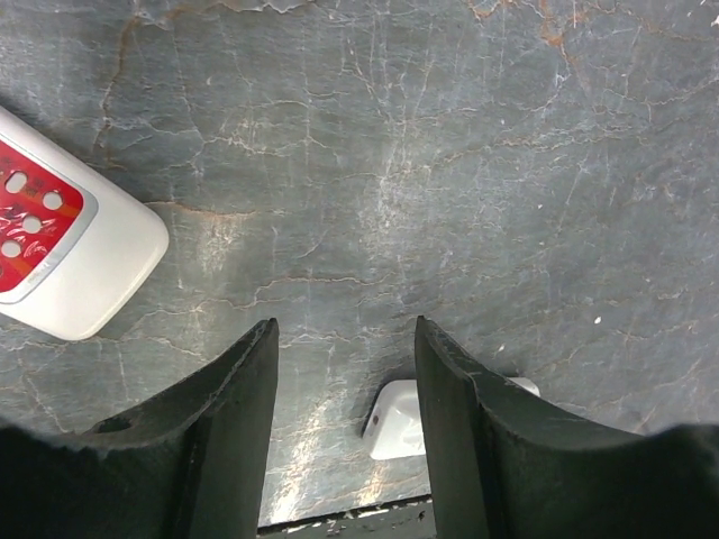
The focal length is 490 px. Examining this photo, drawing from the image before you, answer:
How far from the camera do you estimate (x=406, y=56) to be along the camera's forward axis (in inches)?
7.85

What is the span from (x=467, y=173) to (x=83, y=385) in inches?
7.72

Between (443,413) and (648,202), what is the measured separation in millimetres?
301

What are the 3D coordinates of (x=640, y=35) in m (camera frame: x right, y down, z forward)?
(0.151, -0.126, 0.260)

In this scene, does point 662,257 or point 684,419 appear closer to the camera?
point 662,257

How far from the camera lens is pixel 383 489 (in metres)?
0.321

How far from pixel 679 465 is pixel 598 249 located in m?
0.322

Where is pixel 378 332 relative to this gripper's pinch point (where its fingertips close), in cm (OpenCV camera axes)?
(1.4, 1.4, 10.9)

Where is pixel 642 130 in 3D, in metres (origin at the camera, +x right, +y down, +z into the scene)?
(0.172, -0.085, 0.295)

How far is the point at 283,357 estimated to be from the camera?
233 millimetres

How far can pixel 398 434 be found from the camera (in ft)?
0.892

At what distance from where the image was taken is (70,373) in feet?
0.609

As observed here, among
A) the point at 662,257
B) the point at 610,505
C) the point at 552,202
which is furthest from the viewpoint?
the point at 662,257

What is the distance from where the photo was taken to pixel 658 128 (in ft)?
0.992

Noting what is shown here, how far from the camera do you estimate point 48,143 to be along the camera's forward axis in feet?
0.463

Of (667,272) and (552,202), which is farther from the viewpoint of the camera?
(667,272)

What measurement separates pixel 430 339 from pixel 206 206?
10.6 centimetres

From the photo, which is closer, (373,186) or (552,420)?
(552,420)

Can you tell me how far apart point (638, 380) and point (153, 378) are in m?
0.426

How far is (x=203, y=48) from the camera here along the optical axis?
162 millimetres

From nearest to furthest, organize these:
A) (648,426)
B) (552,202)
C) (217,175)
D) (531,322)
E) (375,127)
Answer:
(217,175) < (375,127) < (552,202) < (531,322) < (648,426)

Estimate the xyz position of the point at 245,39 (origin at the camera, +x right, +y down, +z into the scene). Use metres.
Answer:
(-0.040, -0.080, 0.167)

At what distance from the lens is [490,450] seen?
7.0cm

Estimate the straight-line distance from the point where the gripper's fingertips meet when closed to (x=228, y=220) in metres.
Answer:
0.075

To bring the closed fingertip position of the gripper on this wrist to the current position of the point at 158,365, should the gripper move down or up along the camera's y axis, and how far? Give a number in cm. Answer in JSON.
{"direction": "down", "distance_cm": 2.1}

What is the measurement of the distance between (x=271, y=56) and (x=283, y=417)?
0.562 feet

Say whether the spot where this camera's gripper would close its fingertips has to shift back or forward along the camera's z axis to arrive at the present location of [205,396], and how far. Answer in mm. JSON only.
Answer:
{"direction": "back", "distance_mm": 60}
